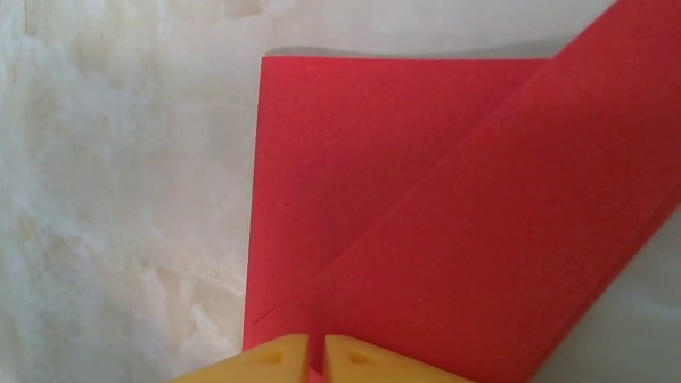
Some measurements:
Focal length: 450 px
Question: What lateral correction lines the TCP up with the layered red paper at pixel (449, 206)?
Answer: 0.021 m to the right

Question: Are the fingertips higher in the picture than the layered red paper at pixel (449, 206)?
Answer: no

